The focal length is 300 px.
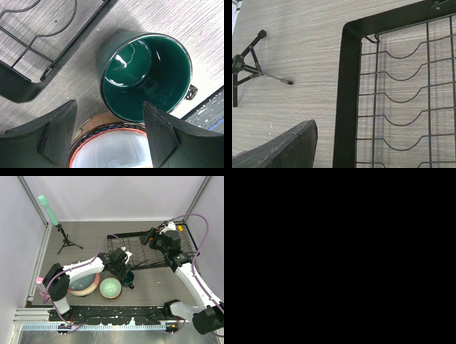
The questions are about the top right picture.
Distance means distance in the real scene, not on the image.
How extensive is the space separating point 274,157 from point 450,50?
0.376 metres

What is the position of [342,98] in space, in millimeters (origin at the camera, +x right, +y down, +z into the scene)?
(0, 22, 452)

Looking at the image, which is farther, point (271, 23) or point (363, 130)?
point (271, 23)

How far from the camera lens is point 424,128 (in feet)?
1.360

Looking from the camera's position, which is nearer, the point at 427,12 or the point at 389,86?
the point at 427,12

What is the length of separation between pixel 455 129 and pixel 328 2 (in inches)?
15.45

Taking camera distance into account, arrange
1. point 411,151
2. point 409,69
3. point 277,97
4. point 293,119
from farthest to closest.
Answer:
point 277,97 > point 293,119 > point 409,69 > point 411,151

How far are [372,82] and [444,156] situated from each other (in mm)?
179

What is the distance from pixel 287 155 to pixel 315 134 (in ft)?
0.143

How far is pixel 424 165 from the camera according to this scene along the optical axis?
39.8 cm

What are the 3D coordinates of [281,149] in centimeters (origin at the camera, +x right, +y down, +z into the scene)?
(-2.2, 2.4, 11.1)

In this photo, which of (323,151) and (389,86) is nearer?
(389,86)

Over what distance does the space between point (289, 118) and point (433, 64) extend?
1.023 ft

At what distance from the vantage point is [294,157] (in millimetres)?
124

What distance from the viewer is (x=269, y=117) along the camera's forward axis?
649mm

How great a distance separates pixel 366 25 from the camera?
1.559 ft

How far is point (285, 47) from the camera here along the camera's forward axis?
2.259 feet

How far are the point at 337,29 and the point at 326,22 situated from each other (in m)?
0.040

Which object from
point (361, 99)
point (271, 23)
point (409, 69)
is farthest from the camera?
point (271, 23)

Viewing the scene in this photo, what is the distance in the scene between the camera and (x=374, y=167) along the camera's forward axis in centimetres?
45.0

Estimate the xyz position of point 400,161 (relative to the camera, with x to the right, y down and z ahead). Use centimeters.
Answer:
(8.3, 11.4, 42.5)

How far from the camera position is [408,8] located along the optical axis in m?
0.413

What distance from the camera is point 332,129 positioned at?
0.527 metres
